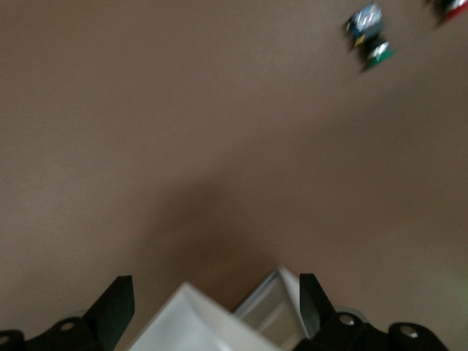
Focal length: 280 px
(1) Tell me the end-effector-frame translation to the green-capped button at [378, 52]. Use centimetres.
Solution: In the end effector's own frame, reaching the green-capped button at [378, 52] takes a move of 22.0cm right, 21.0cm up and 26.5cm forward.
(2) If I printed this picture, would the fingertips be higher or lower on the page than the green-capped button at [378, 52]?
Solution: The fingertips are lower in the picture.
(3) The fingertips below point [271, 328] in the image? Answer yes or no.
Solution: No.
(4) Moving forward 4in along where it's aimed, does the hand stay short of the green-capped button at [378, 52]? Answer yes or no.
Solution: Yes.
